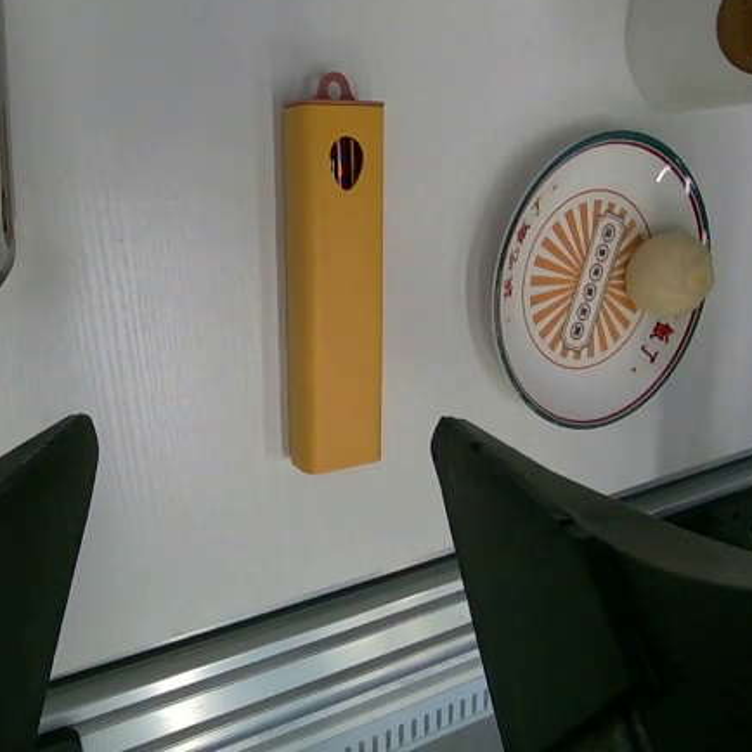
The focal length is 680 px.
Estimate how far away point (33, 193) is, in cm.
31.2
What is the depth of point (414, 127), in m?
0.390
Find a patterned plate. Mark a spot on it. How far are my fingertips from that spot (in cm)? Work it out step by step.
Where the fingertips would meet: pixel (269, 430), depth ~ 14.9 cm
Patterned plate: pixel (584, 357), depth ~ 47.8 cm
Ahead = object depth - fingertip depth = 47.8 - 14.9 = 32.9 cm
Right of the fingertips ~ 22.0 cm
Down from the fingertips ~ -0.8 cm
Straight-line distance = sqrt(ahead**2 + right**2 + down**2) = sqrt(32.9**2 + 22.0**2 + (-0.8)**2) = 39.6 cm
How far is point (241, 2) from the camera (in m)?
0.335
